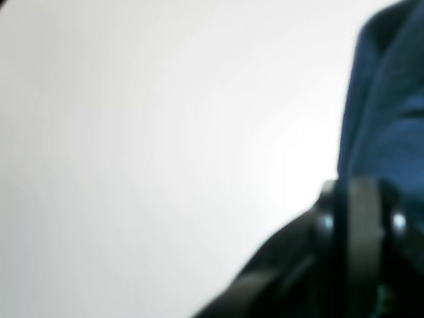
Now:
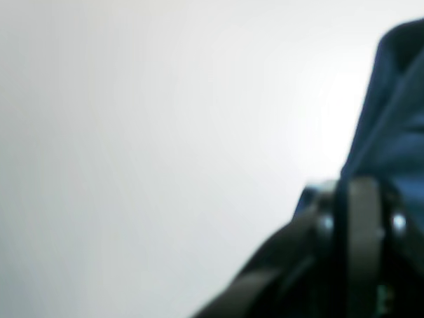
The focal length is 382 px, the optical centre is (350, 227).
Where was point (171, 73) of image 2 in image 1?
[132, 283]
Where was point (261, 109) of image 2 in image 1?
out of view
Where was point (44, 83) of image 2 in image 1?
out of view
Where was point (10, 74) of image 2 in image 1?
out of view
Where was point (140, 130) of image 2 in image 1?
out of view
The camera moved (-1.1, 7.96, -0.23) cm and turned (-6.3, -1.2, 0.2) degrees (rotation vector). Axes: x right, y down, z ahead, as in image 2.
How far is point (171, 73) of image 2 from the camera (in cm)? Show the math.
Same point in image 1: (132, 283)
Lens distortion: small
Corrected for the turn = (132, 283) rotated by (6.3, 1.2, -0.2) degrees = (145, 241)
Disparity in y = 241 − 73 = 168 px
Pixels from centre = 241 − 227 = 14 px
Depth = (focal length × move down − pixels from centre × move ahead) ÷ disparity = (382 × 7.96 − 14 × (-0.23)) ÷ 168 = (3040.72 − (-3.22)) ÷ 168 = 3043.94 ÷ 168 = 18.1 cm
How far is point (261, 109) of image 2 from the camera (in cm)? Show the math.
Same point in image 1: out of view, so can't triangulate
Depth by eye ≈ 17.7 cm
